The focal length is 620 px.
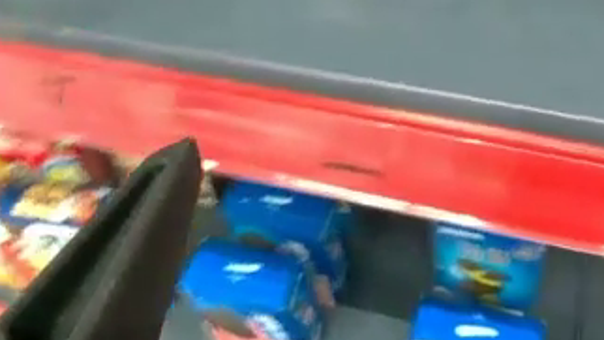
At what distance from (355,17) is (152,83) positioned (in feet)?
0.293

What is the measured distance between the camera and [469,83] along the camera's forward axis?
0.740ft

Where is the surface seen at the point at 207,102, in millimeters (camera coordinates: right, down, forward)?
(-38, -28, 262)

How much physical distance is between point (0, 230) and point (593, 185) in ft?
1.928

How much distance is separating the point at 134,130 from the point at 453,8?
5.96 inches

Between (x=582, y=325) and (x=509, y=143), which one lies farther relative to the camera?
(x=582, y=325)

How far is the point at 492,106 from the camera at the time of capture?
218 millimetres

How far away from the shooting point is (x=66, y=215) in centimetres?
60.2

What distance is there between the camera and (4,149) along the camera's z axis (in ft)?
2.538

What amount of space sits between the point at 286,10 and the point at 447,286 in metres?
0.395

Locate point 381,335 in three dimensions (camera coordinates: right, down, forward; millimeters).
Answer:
(83, 169, 620)

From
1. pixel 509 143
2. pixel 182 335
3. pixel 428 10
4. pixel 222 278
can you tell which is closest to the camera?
pixel 509 143

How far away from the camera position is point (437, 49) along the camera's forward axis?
241 mm

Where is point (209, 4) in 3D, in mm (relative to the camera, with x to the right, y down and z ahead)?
(-40, -74, 283)

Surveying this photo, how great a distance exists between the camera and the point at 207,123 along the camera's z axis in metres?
0.269

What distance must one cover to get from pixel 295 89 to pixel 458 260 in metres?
0.366

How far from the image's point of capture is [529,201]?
0.741ft

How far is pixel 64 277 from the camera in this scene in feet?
0.305

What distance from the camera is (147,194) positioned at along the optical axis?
109 mm

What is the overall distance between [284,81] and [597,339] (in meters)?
0.477

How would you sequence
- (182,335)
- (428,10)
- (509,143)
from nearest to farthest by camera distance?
(509,143)
(428,10)
(182,335)

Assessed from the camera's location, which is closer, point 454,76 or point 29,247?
point 454,76

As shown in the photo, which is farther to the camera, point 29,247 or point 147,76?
point 29,247
